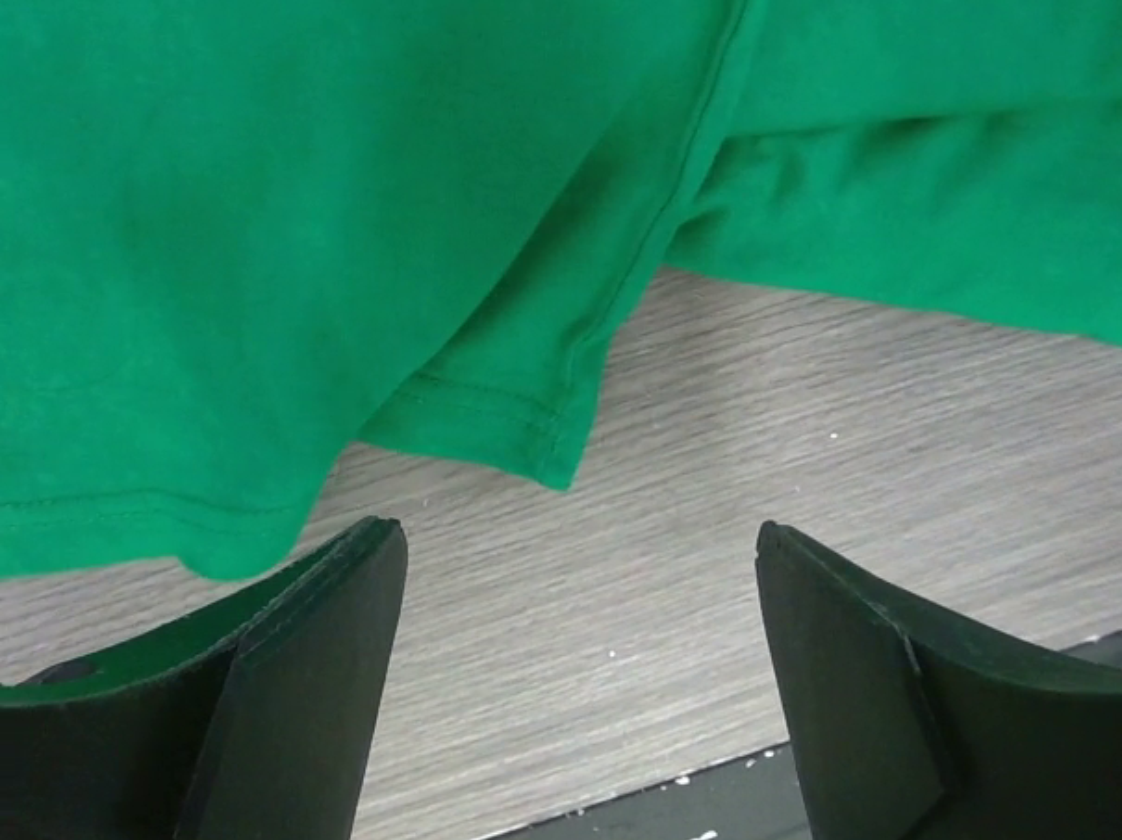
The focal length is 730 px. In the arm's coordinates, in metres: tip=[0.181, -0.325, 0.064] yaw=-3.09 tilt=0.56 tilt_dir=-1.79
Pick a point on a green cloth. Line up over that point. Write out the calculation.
Green cloth: at (303, 227)
Where the gripper would land: (551, 461)
Gap right in the picture ≈ -0.054 m
Gap up in the picture ≈ 0.060 m
Picture right, in the arm's axes = (cos(yaw), sin(yaw)) = (cos(-3.09), sin(-3.09)) = (-0.999, -0.052)
Picture up, in the arm's axes = (-sin(yaw), cos(yaw)) = (0.052, -0.999)
Move = gap right · picture right + gap up · picture up = -0.054 · (-0.999, -0.052) + 0.060 · (0.052, -0.999) = (0.057, -0.057) m
New position = tip + move = (0.181, -0.325) + (0.057, -0.057) = (0.238, -0.382) m
Length of the move = √(0.057² + (-0.057)²) = 0.081 m
Lined up already (within 0.02 m)? 0.081 ≥ 0.02, so no
